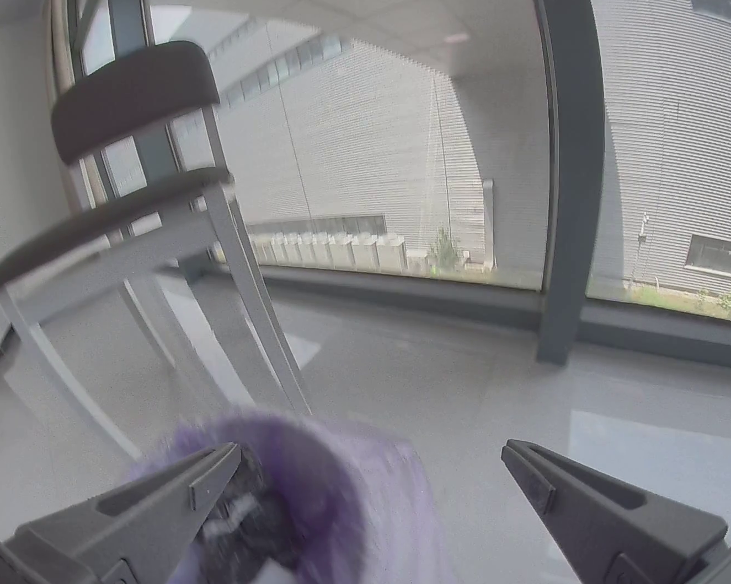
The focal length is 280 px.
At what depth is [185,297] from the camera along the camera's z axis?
117.8cm

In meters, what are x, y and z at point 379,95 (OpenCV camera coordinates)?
(0.031, -0.435, 0.563)

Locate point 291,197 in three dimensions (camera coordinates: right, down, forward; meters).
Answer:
(-0.229, -0.294, 0.855)

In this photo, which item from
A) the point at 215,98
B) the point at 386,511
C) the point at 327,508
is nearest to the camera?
the point at 386,511

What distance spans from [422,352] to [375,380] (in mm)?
121

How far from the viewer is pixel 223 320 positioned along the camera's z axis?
2.949 ft

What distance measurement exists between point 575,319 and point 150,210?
0.62m

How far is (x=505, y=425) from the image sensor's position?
1.312ft

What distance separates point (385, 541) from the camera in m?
0.12

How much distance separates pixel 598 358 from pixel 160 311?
1514 millimetres

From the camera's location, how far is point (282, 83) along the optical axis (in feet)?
2.19

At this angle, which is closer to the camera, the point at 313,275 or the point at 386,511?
the point at 386,511

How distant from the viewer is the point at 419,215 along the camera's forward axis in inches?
26.17

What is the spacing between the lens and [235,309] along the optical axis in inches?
37.31

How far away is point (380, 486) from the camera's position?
157 millimetres

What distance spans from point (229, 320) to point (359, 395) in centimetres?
57.9

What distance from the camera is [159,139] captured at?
101.6cm

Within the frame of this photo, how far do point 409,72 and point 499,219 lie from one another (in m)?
0.36

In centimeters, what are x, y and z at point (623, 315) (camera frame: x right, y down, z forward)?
(52.2, 4.2, 45.5)

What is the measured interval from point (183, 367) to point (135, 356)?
287 millimetres

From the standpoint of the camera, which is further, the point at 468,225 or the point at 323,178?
the point at 323,178

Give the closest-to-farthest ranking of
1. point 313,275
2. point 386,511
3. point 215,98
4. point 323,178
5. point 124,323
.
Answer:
point 386,511
point 215,98
point 323,178
point 313,275
point 124,323

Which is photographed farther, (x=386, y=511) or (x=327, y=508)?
(x=327, y=508)
